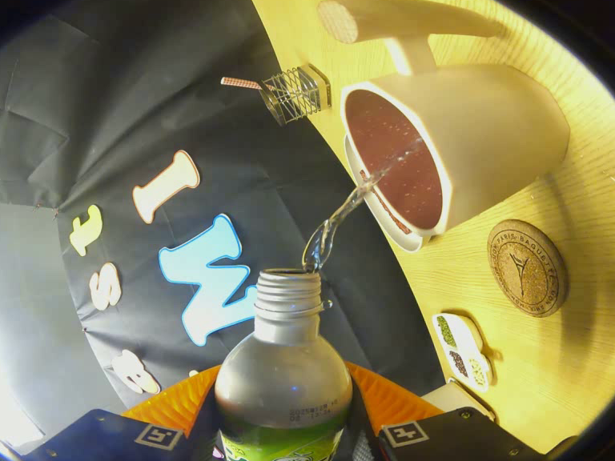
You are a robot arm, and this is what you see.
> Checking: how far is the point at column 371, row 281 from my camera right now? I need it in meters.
Somewhere near 0.585 m.
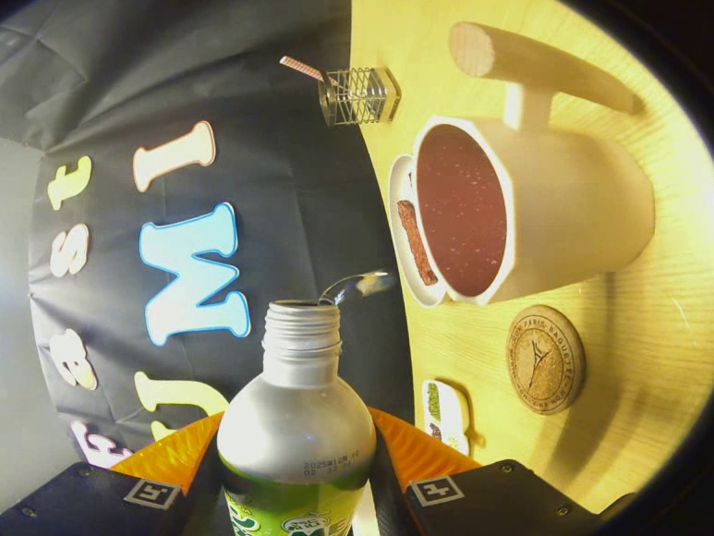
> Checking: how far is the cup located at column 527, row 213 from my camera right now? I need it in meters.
Somewhere near 0.073 m.
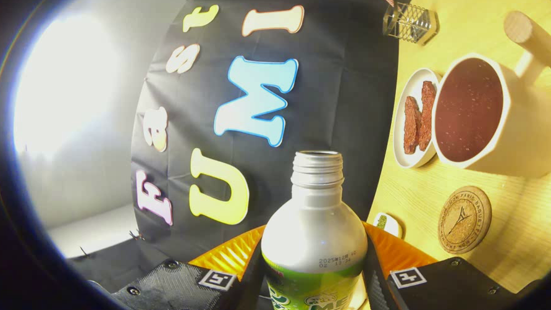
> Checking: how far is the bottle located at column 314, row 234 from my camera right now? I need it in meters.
Somewhere near 0.095 m.
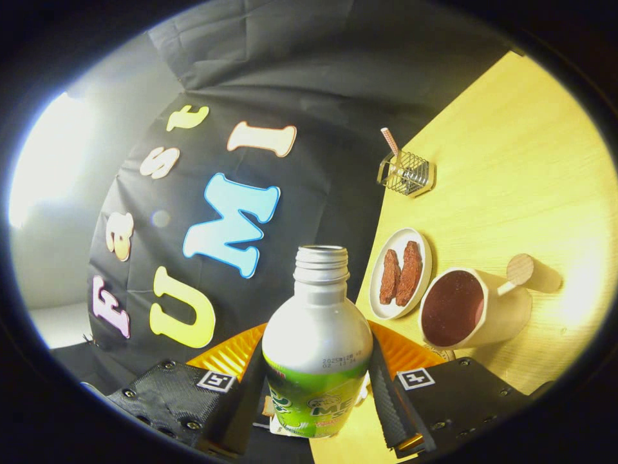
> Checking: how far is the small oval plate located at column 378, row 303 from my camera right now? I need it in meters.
Somewhere near 0.389 m.
